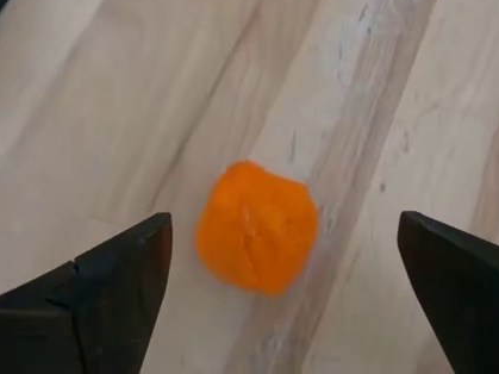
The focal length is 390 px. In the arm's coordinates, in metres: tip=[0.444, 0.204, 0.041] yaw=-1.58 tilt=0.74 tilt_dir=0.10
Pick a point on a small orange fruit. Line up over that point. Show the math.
Small orange fruit: pixel (255, 228)
Spot straight below the gripper: (284, 230)
Offset right in the image: about -0.008 m
Offset up in the image: about 0.001 m
Image right, in the arm's axes = (cos(yaw), sin(yaw)) = (cos(-1.58), sin(-1.58)) = (-0.009, -1.000)
Image up, in the arm's axes = (-sin(yaw), cos(yaw)) = (1.000, -0.009)
Move = offset right * image right + offset up * image up = -0.008 * (-0.009, -1.000) + 0.001 * (1.000, -0.009) = (0.001, 0.008) m
Target = tip + move = (0.444, 0.204) + (0.001, 0.008) = (0.445, 0.212) m
Length of the move = sqrt(0.001^2 + 0.008^2) = 0.008 m
Lined up to begin with (within 0.02 m)? 0.008 < 0.02, so yes
